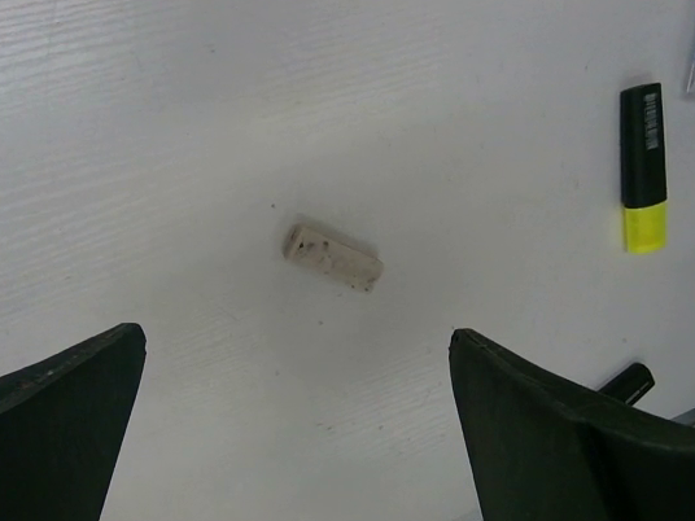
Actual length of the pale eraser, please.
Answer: 2.2 in
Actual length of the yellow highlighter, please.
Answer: 4.1 in
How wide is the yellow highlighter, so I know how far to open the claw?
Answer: 1.0 in
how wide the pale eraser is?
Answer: 0.8 in
